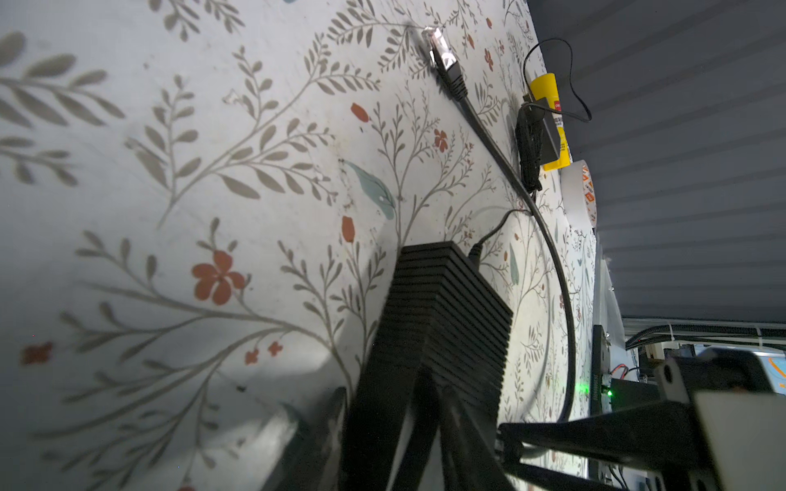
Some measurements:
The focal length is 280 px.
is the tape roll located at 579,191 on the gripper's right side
Yes.
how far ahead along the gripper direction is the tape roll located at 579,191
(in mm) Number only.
287
